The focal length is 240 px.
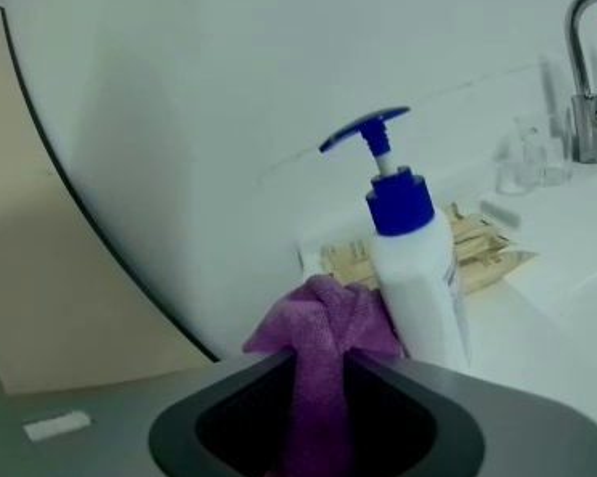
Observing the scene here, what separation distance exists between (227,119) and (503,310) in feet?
1.328

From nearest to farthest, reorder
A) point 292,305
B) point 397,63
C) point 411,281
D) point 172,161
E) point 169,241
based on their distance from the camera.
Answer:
point 411,281 < point 292,305 < point 397,63 < point 172,161 < point 169,241

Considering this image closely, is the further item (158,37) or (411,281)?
(158,37)

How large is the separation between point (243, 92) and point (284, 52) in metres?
0.082

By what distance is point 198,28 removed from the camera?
0.948ft

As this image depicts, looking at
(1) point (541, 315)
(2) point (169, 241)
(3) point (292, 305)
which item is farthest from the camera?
(2) point (169, 241)

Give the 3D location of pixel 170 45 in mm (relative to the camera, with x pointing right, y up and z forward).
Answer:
(-207, 296, 302)

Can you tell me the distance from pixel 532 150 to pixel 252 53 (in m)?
0.433

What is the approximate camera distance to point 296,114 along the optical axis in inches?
12.63

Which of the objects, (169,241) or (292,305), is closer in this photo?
(292,305)

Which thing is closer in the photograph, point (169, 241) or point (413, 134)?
point (413, 134)

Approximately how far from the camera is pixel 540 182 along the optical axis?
241mm

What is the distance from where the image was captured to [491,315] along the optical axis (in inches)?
6.16

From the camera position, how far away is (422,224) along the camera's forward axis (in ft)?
0.329

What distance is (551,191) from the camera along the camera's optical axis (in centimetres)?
22.1

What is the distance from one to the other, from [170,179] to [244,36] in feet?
0.812

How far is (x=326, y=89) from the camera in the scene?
0.992 ft

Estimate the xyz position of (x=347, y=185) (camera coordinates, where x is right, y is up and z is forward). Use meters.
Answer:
(0.071, 0.078, 0.345)

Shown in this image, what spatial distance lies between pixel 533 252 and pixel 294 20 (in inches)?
16.27

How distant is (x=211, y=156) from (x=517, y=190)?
1.514 ft

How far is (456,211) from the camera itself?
0.287 meters

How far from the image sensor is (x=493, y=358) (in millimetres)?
129

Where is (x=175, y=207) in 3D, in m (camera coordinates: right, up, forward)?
(-0.210, 0.051, 0.396)
